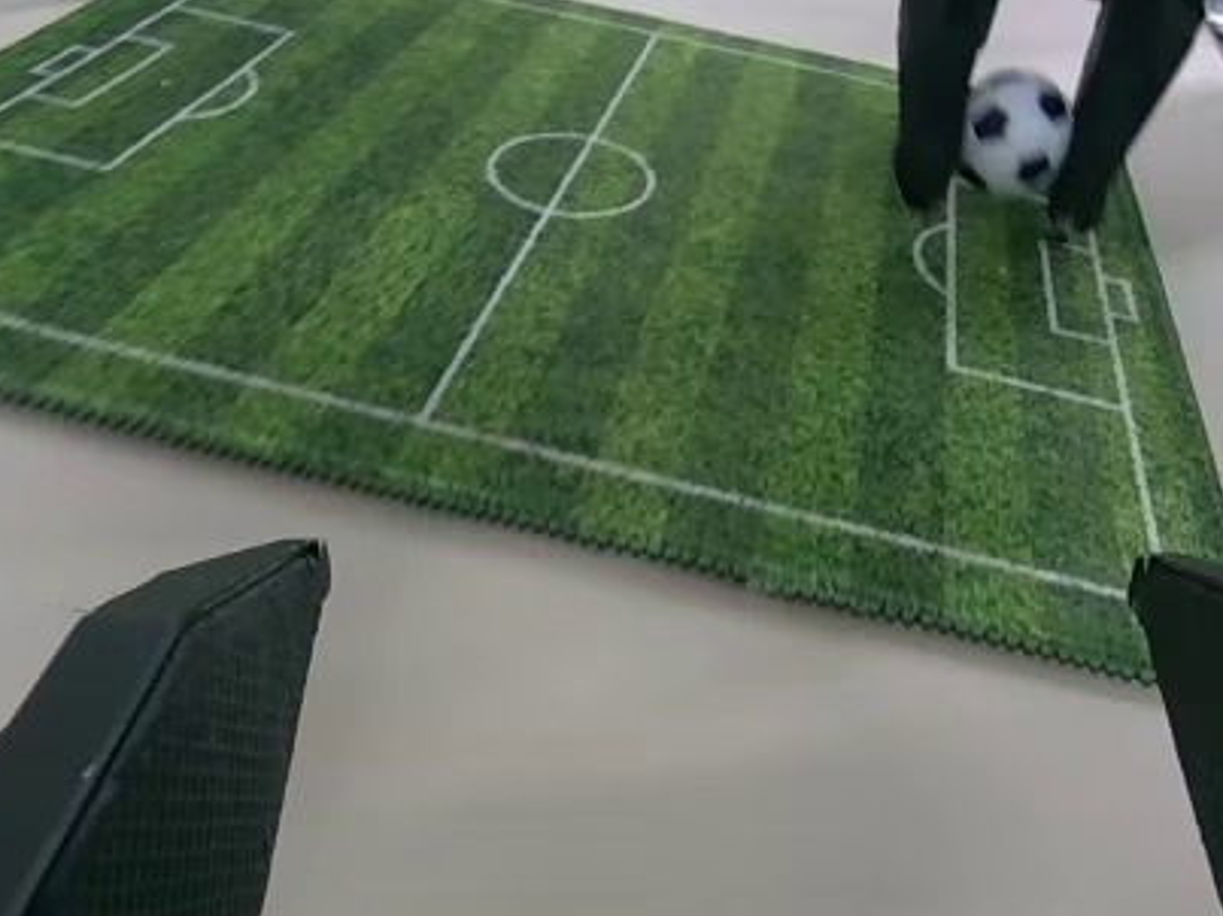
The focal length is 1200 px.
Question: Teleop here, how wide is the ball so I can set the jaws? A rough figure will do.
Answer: 2 cm.

